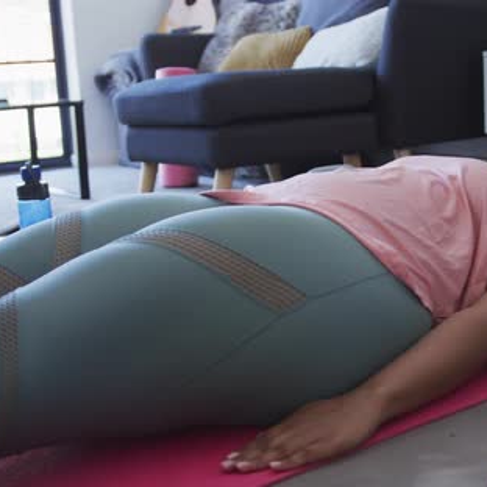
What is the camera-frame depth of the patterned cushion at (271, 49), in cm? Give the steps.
Opposite edges: (218, 71), (311, 30)
Physical size across the line of sight ≈ 42.9 cm
Apparent size = √((311 - 218)² + (71 - 30)²) = 102 px
Focal length ≈ 940 px
Depth = focal length × physical size / apparent size = 940 × 42.9 / 102 = 395.4 cm
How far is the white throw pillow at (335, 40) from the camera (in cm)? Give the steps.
Opposite edges: (291, 67), (383, 33)
Physical size across the line of sight ≈ 35.8 cm
Apparent size = √((383 - 291)² + (67 - 33)²) = 98 px
Depth = focal length × physical size / apparent size = 940 × 35.8 / 98 = 343.4 cm
